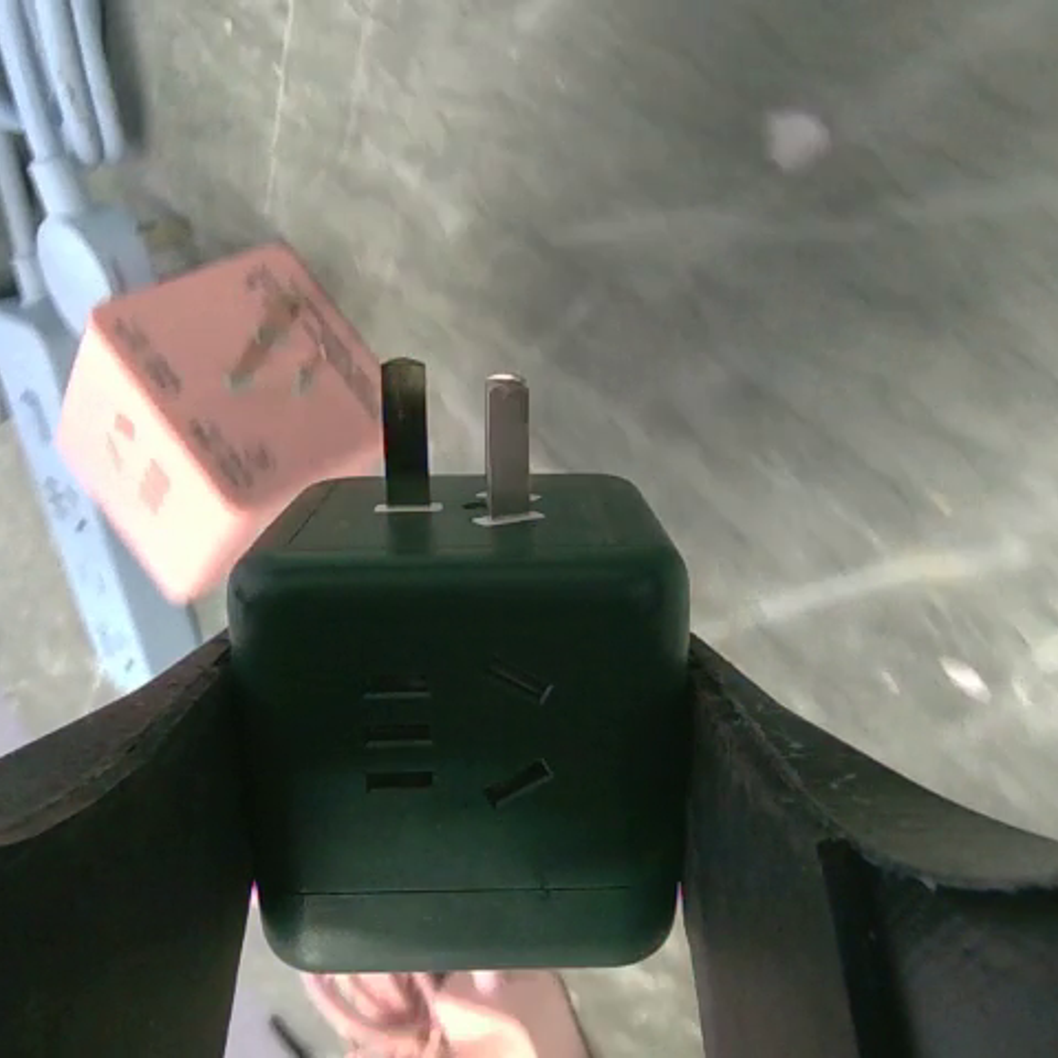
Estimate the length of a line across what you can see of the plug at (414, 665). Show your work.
True size ~ 5.4 cm
Edge pixels: (232, 665), (684, 665)
Size in the image = 684 - 232 = 452 px
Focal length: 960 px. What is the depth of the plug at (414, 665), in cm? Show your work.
Distance = focal length * true size / size in the image = 960 * 5.4 / 452 = 11.5 cm
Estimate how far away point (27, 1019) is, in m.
0.071
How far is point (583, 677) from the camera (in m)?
0.112
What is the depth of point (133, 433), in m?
0.222
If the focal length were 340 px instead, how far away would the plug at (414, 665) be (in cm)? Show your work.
Distance = focal length * true size / size in the image = 340 * 5.4 / 452 = 4.1 cm
